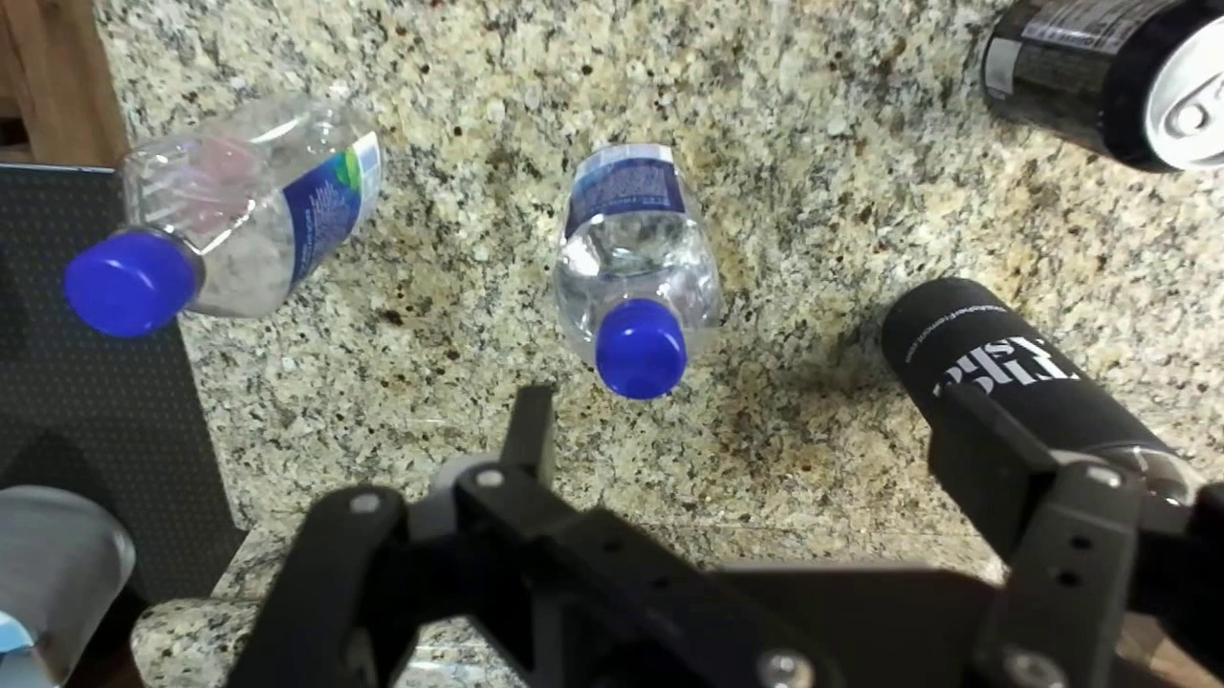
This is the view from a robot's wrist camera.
- If only a small saucer is free to put one down on, which would fit on it less easily, the blue cap near [639, 340] or the bottle near [249, 189]?
- The bottle
- Which should you avoid if you want the larger object, the blue cap near [639, 340] or the bottle near [249, 189]?
- The blue cap
